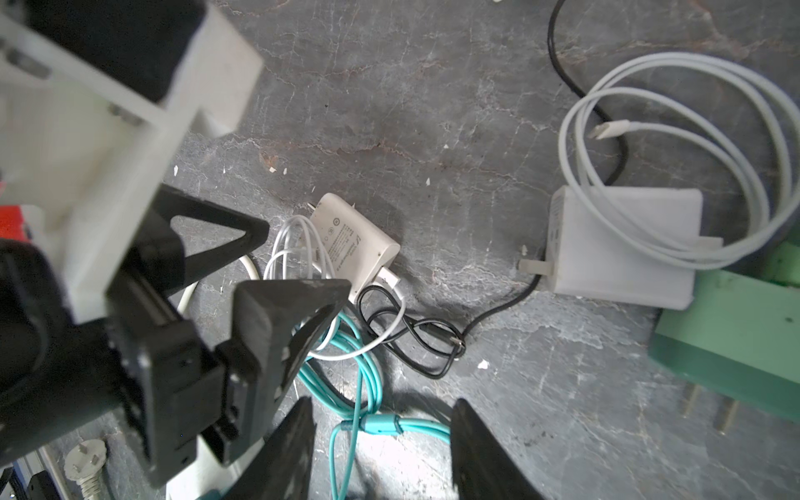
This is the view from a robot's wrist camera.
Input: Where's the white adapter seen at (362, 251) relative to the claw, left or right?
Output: It's left for the white adapter seen at (362, 251).
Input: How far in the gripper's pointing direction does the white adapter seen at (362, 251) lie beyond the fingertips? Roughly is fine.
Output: Roughly 10 cm.
